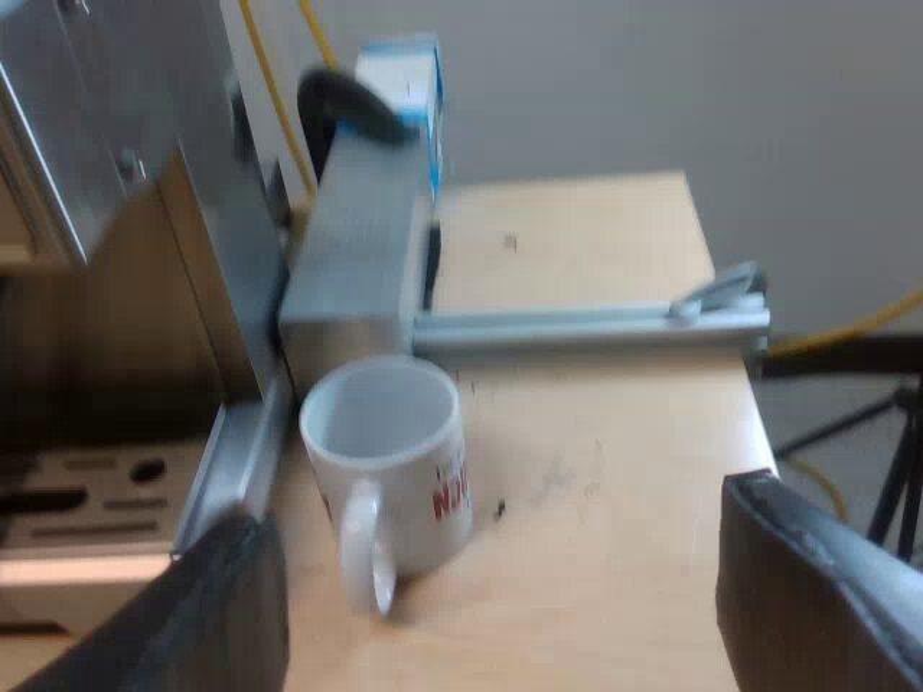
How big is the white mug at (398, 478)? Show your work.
True size ≈ 12.1 cm
Edges: (363, 358), (426, 572)
Apparent size = √((426 − 363)² + (572 − 358)²) = 223 px
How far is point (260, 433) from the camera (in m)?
0.51
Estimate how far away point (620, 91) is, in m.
1.33
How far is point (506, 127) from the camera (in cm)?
137.5
